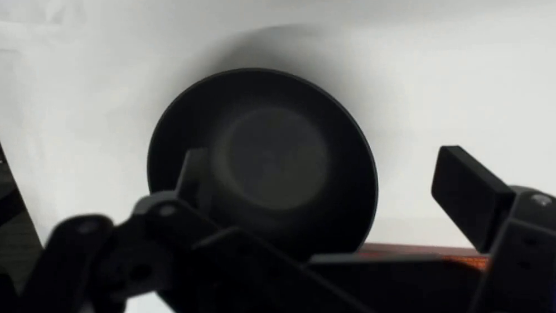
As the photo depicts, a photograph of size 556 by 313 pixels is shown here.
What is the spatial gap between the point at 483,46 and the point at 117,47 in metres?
0.30

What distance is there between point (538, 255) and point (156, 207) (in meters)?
0.09

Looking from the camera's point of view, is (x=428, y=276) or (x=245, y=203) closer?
(x=428, y=276)

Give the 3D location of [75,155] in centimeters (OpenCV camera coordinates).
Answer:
(-19.1, -0.1, 38.0)

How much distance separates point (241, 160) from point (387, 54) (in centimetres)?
14.9

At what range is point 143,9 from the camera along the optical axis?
34.4 centimetres

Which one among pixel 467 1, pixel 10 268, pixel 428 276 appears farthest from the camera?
pixel 10 268

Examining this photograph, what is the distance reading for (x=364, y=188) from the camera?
30.6 centimetres

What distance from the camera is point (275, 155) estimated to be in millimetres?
354

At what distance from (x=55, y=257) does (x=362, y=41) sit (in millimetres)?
285

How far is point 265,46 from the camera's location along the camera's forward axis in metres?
0.34

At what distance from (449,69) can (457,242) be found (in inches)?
5.78

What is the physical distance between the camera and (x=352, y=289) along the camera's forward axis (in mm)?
85

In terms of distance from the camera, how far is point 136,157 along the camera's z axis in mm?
378

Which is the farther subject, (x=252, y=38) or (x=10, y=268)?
(x=10, y=268)

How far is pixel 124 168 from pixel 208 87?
13.5cm

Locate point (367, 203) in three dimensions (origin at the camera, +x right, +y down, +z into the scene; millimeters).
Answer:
(65, 34, 303)

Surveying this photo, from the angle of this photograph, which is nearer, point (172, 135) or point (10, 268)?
point (172, 135)

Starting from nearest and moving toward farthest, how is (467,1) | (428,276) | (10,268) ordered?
(428,276), (467,1), (10,268)

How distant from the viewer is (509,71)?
0.31 metres

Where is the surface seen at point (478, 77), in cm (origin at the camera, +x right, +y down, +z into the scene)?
(15.3, -6.0, 31.8)

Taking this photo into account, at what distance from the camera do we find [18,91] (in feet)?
1.22

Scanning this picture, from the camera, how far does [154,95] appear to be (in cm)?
36.3
